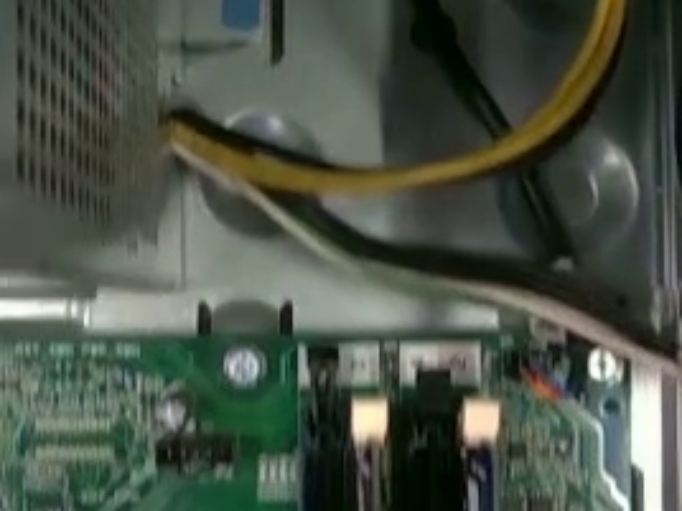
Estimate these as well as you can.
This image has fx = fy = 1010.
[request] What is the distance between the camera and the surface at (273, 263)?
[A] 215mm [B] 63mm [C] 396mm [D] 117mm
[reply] A
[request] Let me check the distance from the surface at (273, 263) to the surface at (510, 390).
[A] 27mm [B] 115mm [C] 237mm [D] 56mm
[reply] D
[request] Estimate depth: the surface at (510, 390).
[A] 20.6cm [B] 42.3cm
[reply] A
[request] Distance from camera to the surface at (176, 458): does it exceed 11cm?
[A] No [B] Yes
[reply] B
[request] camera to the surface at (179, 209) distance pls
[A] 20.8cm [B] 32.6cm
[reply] A
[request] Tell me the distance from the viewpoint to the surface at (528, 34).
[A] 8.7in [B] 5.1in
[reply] A
